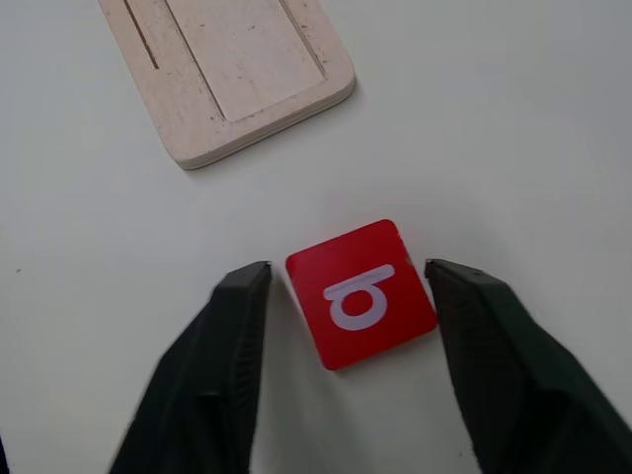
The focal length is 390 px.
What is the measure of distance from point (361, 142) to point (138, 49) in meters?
0.08

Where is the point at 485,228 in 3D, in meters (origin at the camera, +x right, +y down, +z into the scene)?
(0.053, -0.002, 0.119)

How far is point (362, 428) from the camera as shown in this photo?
0.336ft

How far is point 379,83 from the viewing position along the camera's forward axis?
13.1 centimetres

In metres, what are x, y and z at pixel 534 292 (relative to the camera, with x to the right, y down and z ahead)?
(0.065, 0.017, 0.113)

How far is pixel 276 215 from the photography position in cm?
12.1

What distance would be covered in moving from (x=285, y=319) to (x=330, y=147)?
2.22 inches

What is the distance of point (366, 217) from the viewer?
121 millimetres

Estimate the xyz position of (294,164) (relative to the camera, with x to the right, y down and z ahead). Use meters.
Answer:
(-0.005, -0.023, 0.125)

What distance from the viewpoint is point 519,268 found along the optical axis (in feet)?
0.38

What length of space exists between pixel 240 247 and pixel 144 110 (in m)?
0.06

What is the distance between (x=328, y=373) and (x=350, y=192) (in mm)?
55

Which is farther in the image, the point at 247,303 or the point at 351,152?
the point at 351,152

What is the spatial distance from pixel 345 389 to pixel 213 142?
0.08m

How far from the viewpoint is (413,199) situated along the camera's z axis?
0.12m

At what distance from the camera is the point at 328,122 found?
0.420 feet

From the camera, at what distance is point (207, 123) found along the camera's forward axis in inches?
4.68

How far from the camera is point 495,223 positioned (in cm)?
11.9

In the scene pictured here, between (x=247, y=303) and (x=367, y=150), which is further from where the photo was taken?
(x=367, y=150)

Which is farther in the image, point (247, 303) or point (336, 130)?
point (336, 130)

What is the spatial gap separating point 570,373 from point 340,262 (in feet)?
0.18
